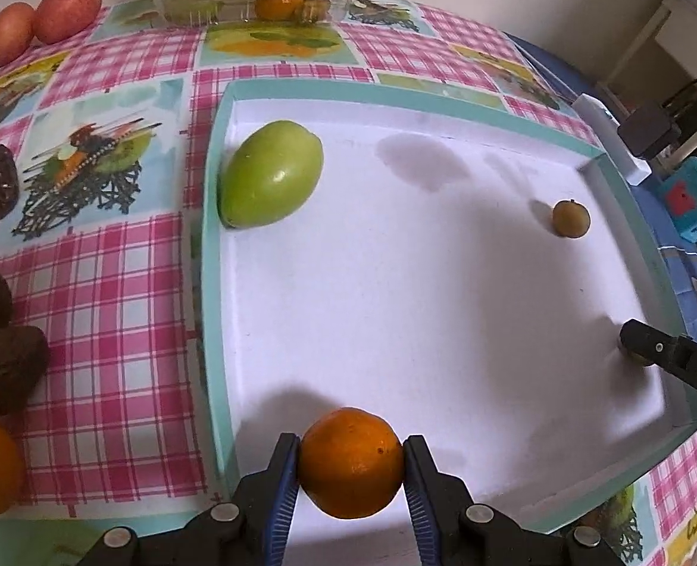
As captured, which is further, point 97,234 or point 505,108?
point 505,108

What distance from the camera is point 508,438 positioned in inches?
5.49

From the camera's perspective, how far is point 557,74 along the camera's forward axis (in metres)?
0.394

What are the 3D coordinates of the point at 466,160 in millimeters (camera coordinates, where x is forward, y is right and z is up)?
(215, 74, 80)

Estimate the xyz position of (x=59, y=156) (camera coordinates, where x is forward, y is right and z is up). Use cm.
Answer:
(15.9, -16.9, 8.5)

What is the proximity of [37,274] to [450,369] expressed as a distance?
0.646 feet

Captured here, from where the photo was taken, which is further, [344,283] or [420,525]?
[344,283]

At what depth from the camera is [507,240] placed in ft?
0.629

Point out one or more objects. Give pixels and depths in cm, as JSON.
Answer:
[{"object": "white tray", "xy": [450, 365], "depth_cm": 14.8}, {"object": "orange", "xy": [350, 462], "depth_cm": 9.2}]

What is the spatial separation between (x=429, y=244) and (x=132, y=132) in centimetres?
17.9

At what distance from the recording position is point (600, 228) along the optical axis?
0.757 feet

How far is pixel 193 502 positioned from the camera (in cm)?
10.4

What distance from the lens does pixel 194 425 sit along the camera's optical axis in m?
0.118

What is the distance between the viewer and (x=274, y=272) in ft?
0.489

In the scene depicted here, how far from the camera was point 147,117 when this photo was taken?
181mm

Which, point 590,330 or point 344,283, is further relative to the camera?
point 590,330

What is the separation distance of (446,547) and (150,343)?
0.409ft
